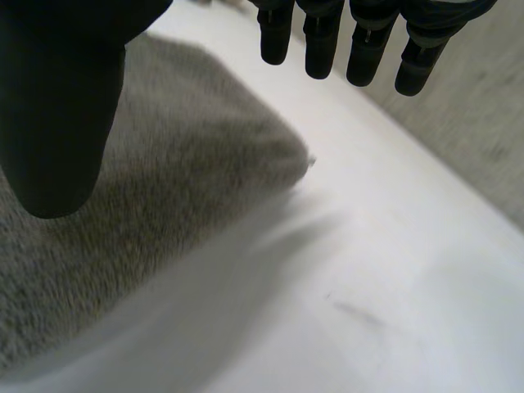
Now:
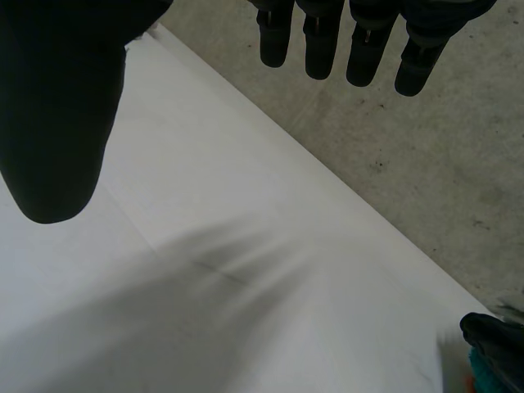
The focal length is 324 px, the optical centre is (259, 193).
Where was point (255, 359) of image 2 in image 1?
out of view
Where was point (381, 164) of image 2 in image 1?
[500, 151]
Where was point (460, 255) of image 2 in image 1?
out of view
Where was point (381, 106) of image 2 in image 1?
[509, 80]
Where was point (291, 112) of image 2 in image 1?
[388, 89]
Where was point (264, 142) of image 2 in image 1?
[364, 130]
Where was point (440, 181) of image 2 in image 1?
out of view
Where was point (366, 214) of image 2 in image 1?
[480, 210]
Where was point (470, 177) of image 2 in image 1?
out of view
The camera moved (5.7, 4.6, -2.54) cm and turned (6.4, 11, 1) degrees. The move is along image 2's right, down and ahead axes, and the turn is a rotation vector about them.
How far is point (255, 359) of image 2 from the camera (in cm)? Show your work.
Match in image 1: out of view, so can't triangulate
Depth by eye ≈ 20.0 cm
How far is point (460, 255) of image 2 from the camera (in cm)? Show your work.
Match in image 1: out of view, so can't triangulate
Depth by eye ≈ 60.5 cm
